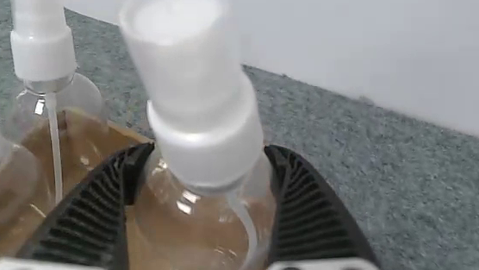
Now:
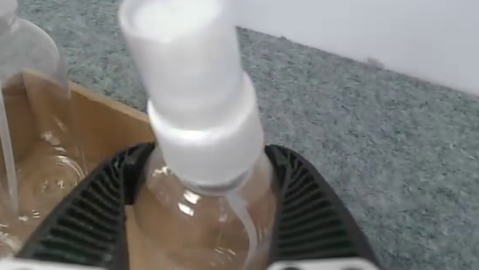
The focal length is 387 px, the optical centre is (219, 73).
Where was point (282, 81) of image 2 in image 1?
[283, 116]
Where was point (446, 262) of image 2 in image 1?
out of view
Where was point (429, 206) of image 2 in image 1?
[410, 231]
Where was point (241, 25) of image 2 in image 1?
[247, 63]
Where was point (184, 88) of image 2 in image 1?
moved
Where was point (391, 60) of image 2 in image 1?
[381, 98]
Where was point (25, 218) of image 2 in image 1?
hidden
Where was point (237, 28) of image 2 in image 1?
[243, 66]
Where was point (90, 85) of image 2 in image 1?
[115, 118]
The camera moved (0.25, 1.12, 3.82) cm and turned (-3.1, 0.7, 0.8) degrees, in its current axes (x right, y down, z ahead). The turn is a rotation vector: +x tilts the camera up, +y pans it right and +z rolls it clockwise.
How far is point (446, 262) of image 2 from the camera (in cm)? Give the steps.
Same point in image 1: out of view, so can't triangulate
Depth ≈ 19.9 cm
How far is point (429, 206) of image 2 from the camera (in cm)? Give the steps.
Same point in image 1: (410, 231)
Lens distortion: small
Corrected for the turn = (410, 231) rotated by (3.1, -0.7, -0.8) degrees = (402, 204)
Parallax in x = 402 - 429 = -27 px
Pixels from centre = 402 - 219 = 183 px
Depth = (focal length × move right - pixels from centre × move ahead) / parallax = (387 × 0.25 - 183 × 3.82) / (-27) = (96.75 - 699.06) / (-27) = -602.31 / (-27) = 22.3 cm
